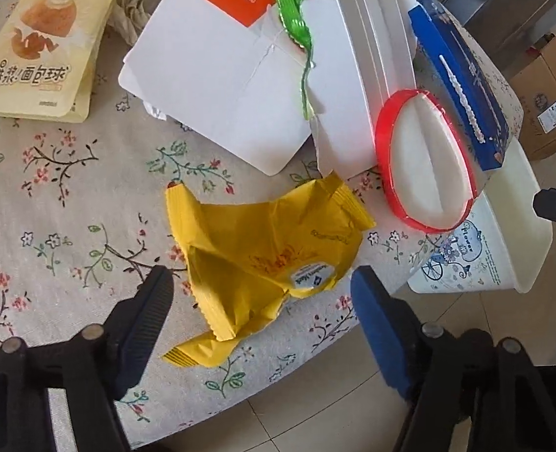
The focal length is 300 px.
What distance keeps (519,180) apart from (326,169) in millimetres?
499

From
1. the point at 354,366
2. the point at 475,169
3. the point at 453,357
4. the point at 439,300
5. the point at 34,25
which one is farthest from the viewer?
the point at 439,300

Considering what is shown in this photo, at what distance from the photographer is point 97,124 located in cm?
15.9

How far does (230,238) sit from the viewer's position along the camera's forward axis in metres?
0.139

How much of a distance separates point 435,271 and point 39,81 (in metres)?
0.579

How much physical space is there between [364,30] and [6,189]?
0.251 m

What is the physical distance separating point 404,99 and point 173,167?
169 millimetres

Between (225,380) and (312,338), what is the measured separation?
0.188ft

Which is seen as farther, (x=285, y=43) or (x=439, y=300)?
(x=439, y=300)

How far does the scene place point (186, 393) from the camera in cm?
14.0

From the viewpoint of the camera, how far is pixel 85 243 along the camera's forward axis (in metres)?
0.142

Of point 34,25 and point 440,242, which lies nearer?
point 34,25

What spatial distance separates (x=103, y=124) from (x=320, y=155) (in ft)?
0.457

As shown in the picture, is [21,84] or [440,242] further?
[440,242]

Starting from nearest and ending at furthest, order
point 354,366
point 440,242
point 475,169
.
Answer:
point 440,242
point 475,169
point 354,366

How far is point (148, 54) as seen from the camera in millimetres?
128

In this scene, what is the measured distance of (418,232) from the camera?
21.2 centimetres

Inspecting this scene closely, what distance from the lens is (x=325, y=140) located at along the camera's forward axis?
0.585 ft

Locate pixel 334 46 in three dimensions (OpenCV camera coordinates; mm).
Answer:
(33, -100, 147)

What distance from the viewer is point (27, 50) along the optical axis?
0.386 ft

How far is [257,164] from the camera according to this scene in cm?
18.3

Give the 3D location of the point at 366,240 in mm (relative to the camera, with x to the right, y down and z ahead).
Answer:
(60, 10, 197)

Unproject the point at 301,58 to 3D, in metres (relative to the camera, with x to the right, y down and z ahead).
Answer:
(0.014, -0.094, 0.151)
